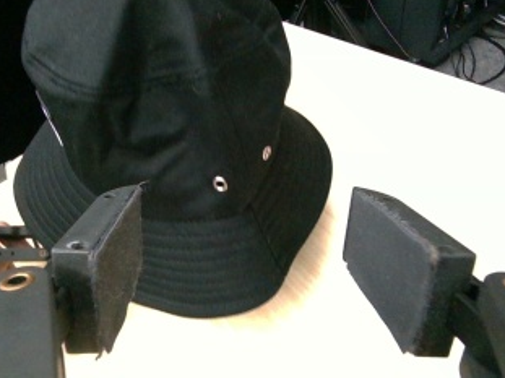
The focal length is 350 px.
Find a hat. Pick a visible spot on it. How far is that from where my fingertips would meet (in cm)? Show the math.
Where the fingertips would meet: pixel (236, 203), depth ≈ 11.2 cm
Hat: pixel (158, 64), depth ≈ 18.2 cm
Forward = object depth - fingertip depth = 18.2 - 11.2 = 7.0 cm
Right of the fingertips ≈ -3.5 cm
Down from the fingertips ≈ -6.8 cm
Total distance = √(forward² + right² + down²) = √(7.0² + (-3.5)² + (-6.8)²) = 10.4 cm
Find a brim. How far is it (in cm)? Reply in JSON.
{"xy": [218, 262], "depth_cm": 22.0}
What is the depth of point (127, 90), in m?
0.18
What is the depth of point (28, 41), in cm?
19.6
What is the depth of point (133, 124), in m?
0.19
